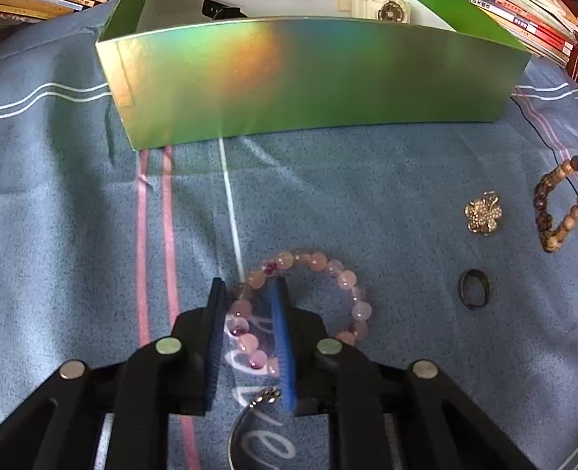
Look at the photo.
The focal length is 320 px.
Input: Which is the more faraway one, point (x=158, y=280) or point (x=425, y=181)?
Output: Point (x=425, y=181).
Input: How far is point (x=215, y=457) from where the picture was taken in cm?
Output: About 9.7 centimeters.
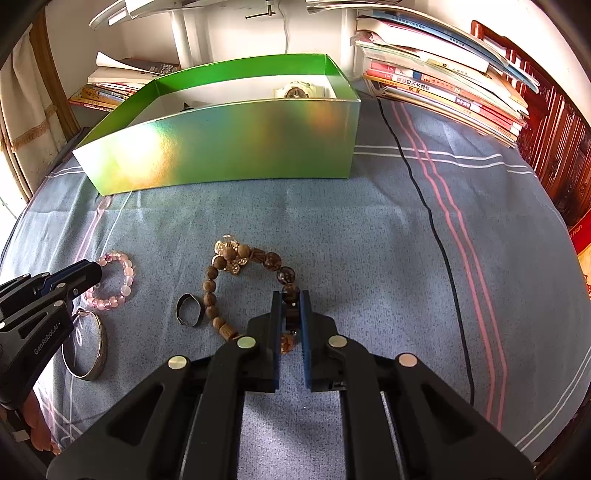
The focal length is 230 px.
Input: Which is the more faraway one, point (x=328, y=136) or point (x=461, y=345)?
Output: Point (x=328, y=136).
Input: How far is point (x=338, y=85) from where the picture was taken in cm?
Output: About 18.8 centimeters.
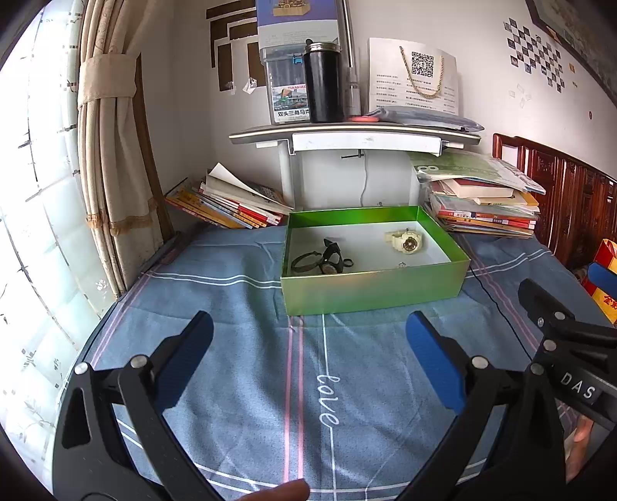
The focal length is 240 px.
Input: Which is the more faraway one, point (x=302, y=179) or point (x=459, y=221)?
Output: Point (x=302, y=179).
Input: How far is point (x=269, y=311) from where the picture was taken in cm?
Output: About 33.9 centimeters.
